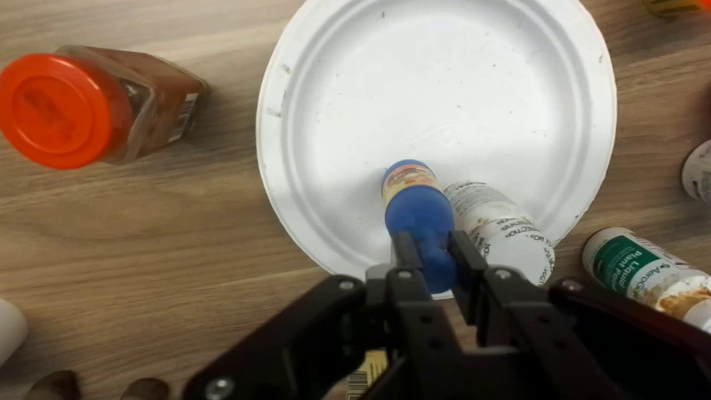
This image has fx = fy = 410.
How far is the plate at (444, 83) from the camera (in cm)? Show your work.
Real span ~ 21.7 cm
Edge pixels: (256, 139), (615, 139)
Apparent span = 615 - 256 = 359 px
Distance = focal length * real span / apparent span = 410 * 21.7 / 359 = 24.8 cm
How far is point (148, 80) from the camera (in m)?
0.182
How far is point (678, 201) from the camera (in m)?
0.284
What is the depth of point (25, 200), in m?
0.272
